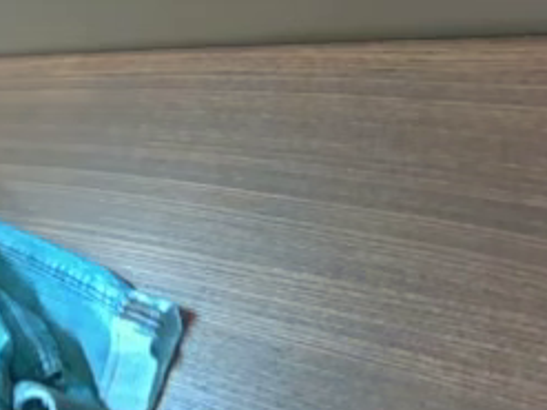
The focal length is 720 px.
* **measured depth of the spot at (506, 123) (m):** 0.37
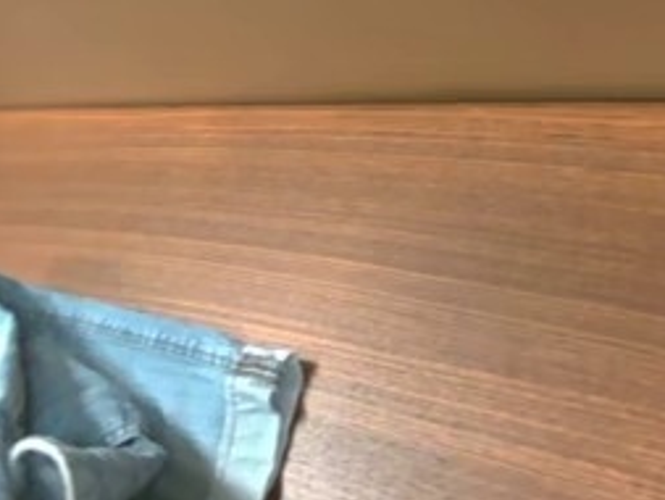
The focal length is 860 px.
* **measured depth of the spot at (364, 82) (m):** 0.47
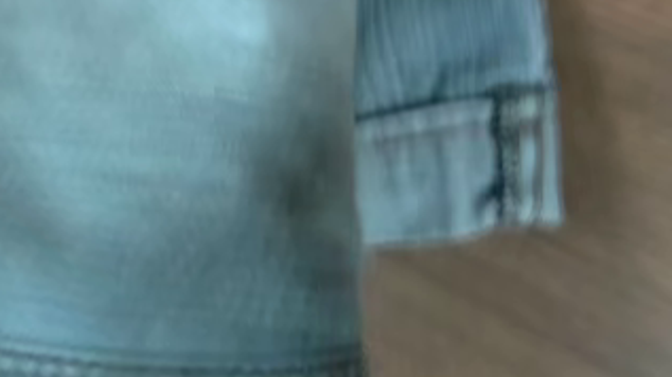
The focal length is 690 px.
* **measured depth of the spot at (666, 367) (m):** 0.19
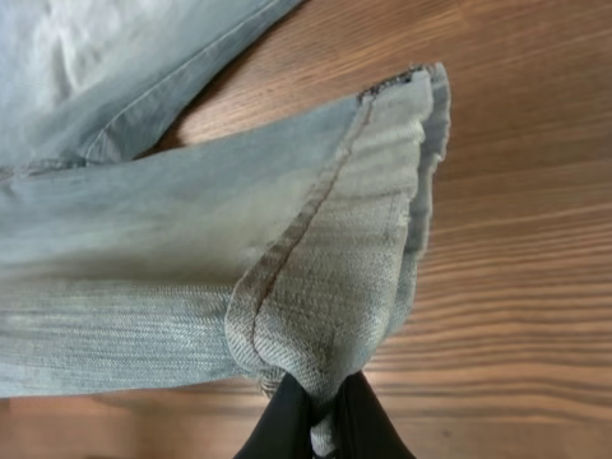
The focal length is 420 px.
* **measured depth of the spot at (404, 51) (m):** 0.25
